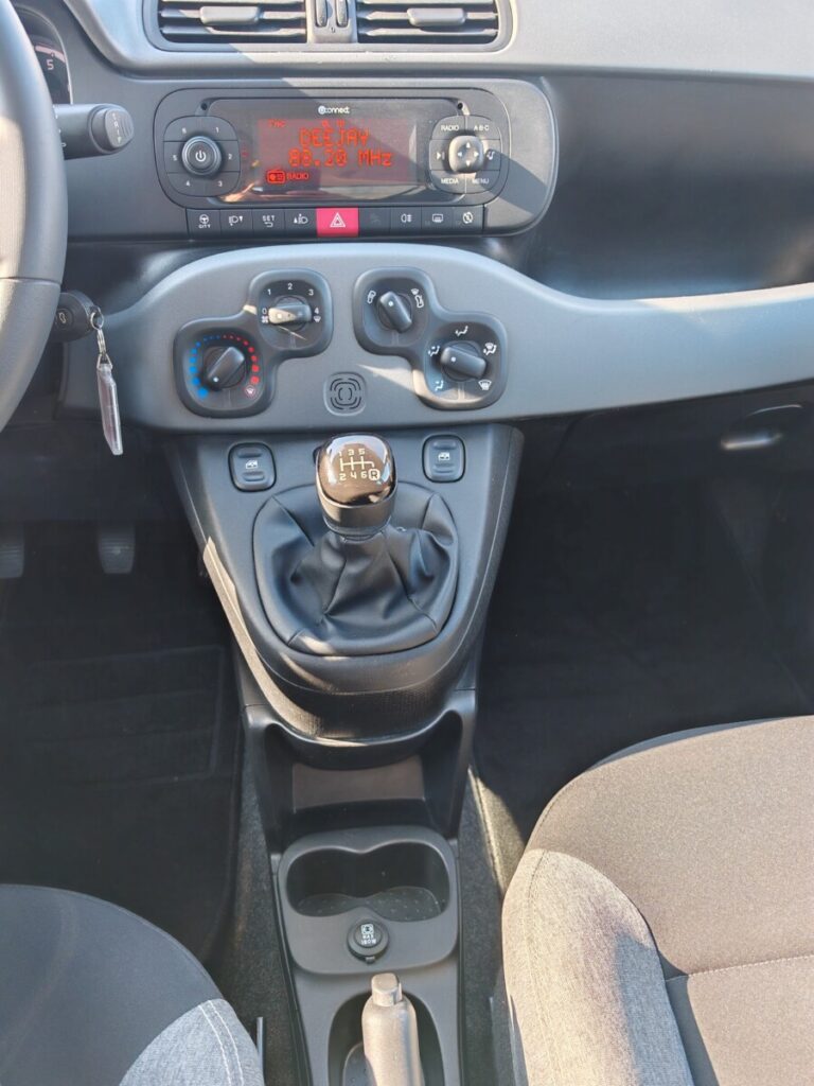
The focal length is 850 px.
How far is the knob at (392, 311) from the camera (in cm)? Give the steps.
Edges: (394, 291), (394, 331)
Physical span ≈ 2.8 cm
Apparent span = 331 − 291 = 40 px
Distance = focal length × physical span ÷ apparent span = 850 × 2.8 ÷ 40 = 59.5 cm
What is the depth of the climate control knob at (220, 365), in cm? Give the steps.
Edges: (201, 368), (245, 368)
Physical span ≈ 3.1 cm
Apparent span = 245 − 201 = 44 px
Distance = focal length × physical span ÷ apparent span = 850 × 3.1 ÷ 44 = 59.9 cm
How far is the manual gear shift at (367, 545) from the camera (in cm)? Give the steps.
Edges: (354, 436), (354, 656)
Physical span ≈ 13.9 cm
Apparent span = 656 − 436 = 220 px
Distance = focal length × physical span ÷ apparent span = 850 × 13.9 ÷ 220 = 53.7 cm
